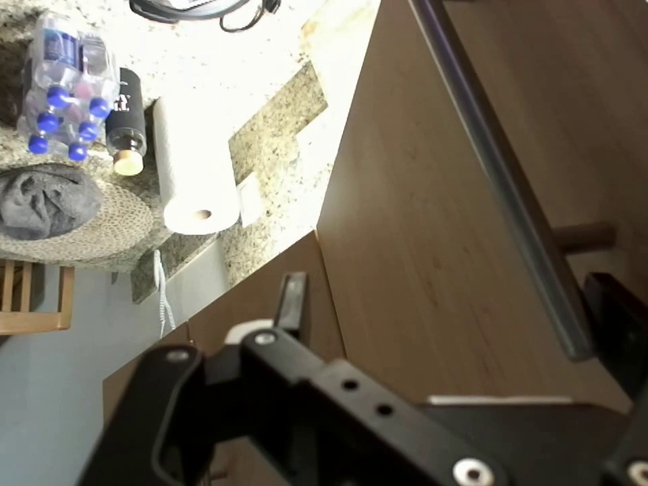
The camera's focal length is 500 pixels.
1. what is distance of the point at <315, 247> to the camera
Depth: 0.566 meters.
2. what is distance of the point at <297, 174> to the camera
Depth: 1.080 meters.
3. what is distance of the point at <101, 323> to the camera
Depth: 1.679 meters.
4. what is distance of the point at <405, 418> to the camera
Depth: 0.083 meters.
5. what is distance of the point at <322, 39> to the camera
Depth: 0.995 meters.
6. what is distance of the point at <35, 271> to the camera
Depth: 1.670 meters.
